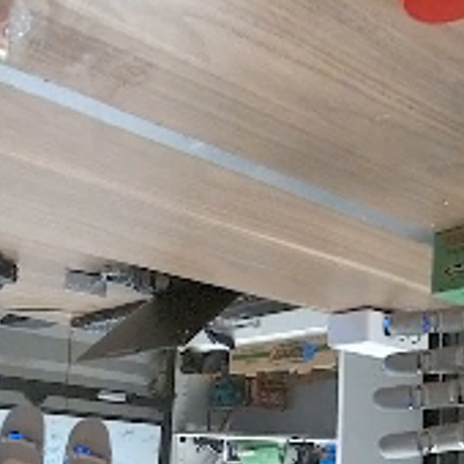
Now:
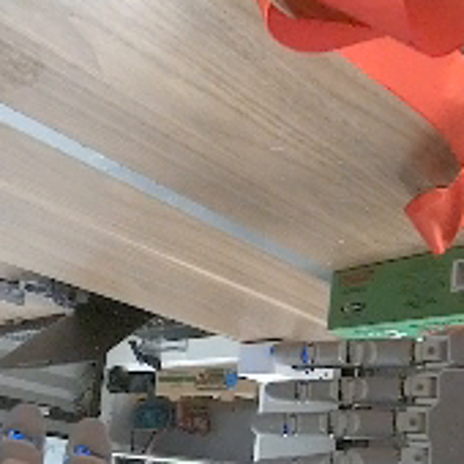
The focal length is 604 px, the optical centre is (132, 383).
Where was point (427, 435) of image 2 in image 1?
out of view
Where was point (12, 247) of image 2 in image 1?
[103, 240]
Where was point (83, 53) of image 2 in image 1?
[195, 49]
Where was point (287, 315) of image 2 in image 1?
[381, 281]
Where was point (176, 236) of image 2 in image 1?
[270, 214]
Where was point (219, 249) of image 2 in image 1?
[315, 223]
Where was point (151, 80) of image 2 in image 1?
[260, 66]
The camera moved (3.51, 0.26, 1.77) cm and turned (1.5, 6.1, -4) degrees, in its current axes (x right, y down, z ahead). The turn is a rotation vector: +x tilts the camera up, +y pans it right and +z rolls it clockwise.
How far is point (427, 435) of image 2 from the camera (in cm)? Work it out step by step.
In image 1: out of view, so can't triangulate
Depth ≈ 36.1 cm
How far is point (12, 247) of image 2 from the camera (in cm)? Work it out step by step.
In image 1: (103, 240)
Lens distortion: small, but non-square pixels can throw off triangulation
Depth ≈ 61.1 cm
